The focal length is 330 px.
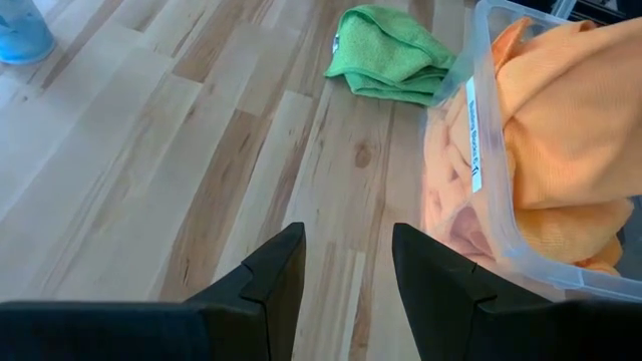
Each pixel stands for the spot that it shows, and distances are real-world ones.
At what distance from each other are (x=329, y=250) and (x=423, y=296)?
0.24 metres

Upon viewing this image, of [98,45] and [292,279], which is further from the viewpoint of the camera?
[98,45]

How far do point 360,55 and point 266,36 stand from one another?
0.13 meters

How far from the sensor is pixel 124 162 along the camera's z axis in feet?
1.02

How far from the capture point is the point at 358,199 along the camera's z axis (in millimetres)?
348

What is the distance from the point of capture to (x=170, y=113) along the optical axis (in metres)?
0.34

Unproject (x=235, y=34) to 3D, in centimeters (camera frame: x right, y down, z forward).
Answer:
(-11.1, -18.8, 40.9)

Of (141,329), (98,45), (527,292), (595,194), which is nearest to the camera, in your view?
(141,329)

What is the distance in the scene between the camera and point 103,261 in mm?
271

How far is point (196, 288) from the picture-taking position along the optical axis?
278mm

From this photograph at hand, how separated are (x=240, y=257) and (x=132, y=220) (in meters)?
0.10

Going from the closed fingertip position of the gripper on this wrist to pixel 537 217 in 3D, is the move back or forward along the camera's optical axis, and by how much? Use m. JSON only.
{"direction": "forward", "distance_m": 0.133}

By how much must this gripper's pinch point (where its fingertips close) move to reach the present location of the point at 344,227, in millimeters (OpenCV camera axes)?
(12, 25, 222)

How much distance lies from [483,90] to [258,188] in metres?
0.22

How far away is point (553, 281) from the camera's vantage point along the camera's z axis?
18.5 cm

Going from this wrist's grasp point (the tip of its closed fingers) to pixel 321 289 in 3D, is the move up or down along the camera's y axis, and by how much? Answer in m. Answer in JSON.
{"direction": "down", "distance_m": 0.079}

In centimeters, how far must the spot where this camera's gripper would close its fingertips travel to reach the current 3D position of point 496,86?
20.5

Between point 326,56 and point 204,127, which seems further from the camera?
point 326,56

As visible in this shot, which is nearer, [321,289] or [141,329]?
[141,329]

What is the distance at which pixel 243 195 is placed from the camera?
12.67 inches

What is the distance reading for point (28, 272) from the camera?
256mm

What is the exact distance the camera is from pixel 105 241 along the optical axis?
0.910 feet

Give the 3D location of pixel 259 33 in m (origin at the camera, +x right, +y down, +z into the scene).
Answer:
(-0.083, -0.194, 0.419)

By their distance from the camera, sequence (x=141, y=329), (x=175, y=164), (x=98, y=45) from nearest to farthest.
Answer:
(x=141, y=329) < (x=175, y=164) < (x=98, y=45)

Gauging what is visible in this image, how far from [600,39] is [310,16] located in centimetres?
34.8

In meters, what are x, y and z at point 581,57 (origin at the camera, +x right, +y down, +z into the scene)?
(0.162, -0.079, 0.202)

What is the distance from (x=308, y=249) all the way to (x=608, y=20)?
0.66 metres
